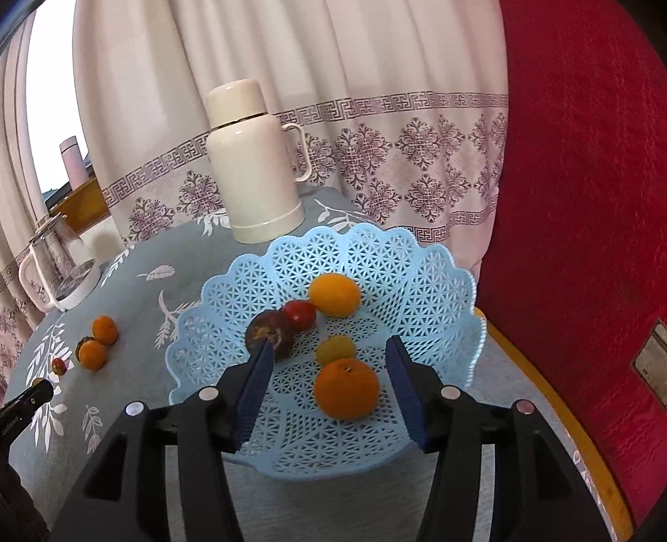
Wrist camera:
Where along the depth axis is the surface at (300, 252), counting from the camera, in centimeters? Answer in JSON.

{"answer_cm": 25.6}

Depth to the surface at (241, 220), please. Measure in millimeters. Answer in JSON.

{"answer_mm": 377}

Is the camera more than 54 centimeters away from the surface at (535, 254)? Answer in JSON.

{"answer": true}

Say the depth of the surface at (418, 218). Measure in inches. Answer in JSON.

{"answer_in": 29.7}

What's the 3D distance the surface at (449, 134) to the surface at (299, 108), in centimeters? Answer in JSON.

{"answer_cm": 44.9}

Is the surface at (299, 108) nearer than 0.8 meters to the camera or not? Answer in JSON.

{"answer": true}

